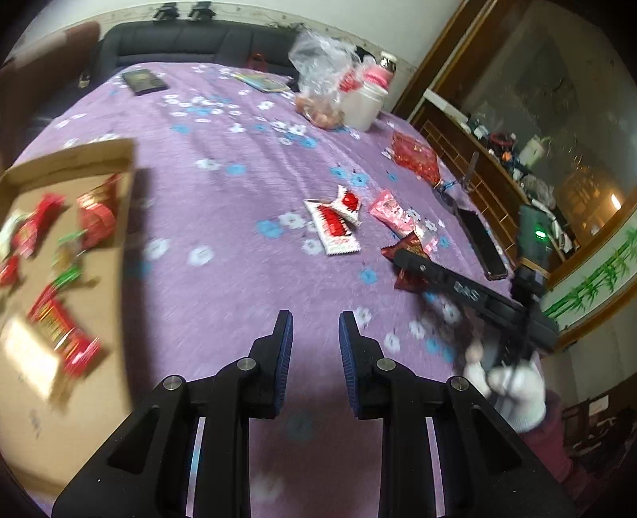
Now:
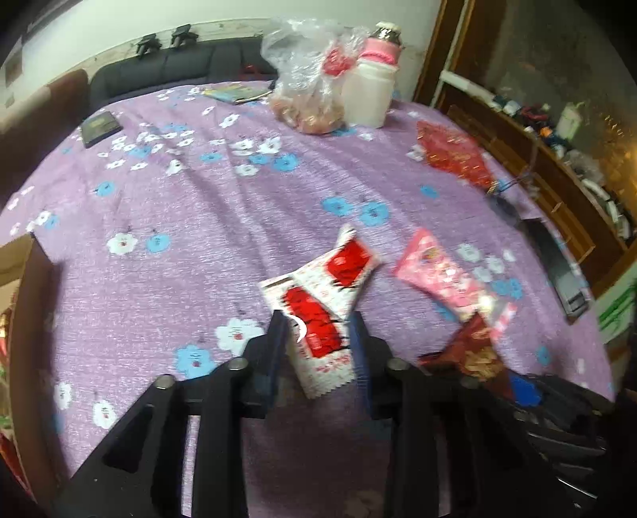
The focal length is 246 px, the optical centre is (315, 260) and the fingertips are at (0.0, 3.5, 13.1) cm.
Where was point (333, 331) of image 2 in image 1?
[342, 226]
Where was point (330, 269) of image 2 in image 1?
[342, 201]
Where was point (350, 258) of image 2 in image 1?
[351, 199]
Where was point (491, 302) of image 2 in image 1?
[423, 232]
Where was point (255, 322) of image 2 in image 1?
[301, 215]
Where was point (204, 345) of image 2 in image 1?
[272, 221]
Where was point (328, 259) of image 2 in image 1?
[340, 197]
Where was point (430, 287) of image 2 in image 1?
[388, 219]
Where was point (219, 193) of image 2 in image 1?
[271, 150]
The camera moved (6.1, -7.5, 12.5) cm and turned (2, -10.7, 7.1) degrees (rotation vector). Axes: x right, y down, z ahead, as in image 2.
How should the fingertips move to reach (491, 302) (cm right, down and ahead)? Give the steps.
Same point in image 1: (423, 232)
Lens distortion: too large to triangulate
Estimated depth ≈ 14.1 cm
Right of the camera ≈ 12.5 cm
Down from the camera ≈ 3.0 cm
Offset = (right, down, depth) - fingertips = (12.5, 3.0, 14.1) - (0.0, 3.5, 13.1) = (12.5, -0.5, 1.0) cm
Between the fingers? no
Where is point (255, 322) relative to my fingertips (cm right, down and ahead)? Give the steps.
Same point in image 1: (301, 215)
Lens distortion: small
With the camera's turn undone = (301, 215) rotated by (-2, 10.7, -7.1) degrees = (342, 223)
Parallax in y = 223 - 322 = -99 px
Pixels from centre = 223 - 260 = -37 px
Depth = (focal length * move down - pixels from centre * move ahead) / parallax = (246 * (-7.5) - (-37) * 12.5) / (-99) = (-1845 - (-462.5)) / (-99) = -1382.5 / (-99) = 14.0 cm
Right of the camera ≈ -3.6 cm
Down from the camera ≈ 3.7 cm
Offset = (right, down, depth) - fingertips = (-3.6, 3.7, 14.0) - (0.0, 3.5, 13.1) = (-3.6, 0.2, 0.9) cm
Between the fingers? maybe
